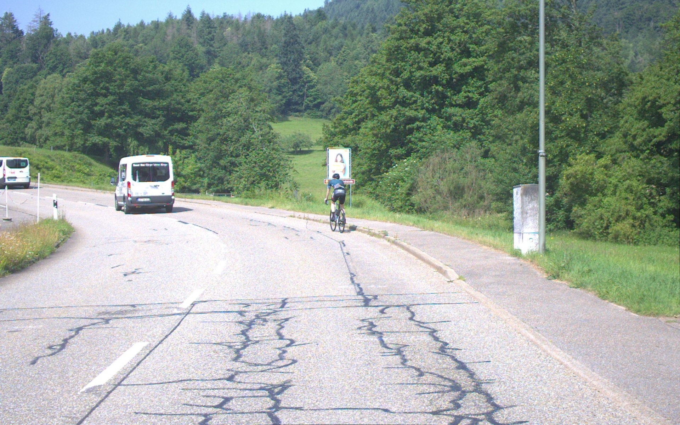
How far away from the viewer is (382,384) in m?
9.04

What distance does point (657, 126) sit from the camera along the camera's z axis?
2474 inches

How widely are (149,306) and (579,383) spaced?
25.8ft

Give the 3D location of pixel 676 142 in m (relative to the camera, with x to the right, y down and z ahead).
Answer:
(17.31, -3.33, 61.96)

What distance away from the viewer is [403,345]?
36.9ft

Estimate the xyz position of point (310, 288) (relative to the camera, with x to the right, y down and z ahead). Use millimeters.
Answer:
(-387, 1127, 17059)

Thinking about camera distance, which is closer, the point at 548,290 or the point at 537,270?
the point at 548,290

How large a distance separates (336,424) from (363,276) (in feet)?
37.4

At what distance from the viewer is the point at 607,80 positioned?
74.3 meters

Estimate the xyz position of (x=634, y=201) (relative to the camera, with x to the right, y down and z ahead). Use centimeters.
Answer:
(1529, -34, 6244)

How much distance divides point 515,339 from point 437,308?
291cm

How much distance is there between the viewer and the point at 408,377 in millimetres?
9409

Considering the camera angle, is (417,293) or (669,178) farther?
(669,178)

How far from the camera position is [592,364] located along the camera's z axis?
31.7 ft

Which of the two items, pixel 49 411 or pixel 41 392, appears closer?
pixel 49 411

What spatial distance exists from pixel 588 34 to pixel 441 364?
67.5m

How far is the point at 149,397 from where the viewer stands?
8687 mm

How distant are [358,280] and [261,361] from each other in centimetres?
767

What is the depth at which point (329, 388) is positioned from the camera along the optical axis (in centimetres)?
899

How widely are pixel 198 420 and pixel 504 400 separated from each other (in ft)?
6.86

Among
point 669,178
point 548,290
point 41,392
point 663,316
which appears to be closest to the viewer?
point 41,392

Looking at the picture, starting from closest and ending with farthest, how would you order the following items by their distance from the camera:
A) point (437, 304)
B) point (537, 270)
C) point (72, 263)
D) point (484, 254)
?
point (437, 304), point (537, 270), point (484, 254), point (72, 263)

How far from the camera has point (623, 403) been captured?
8099 mm
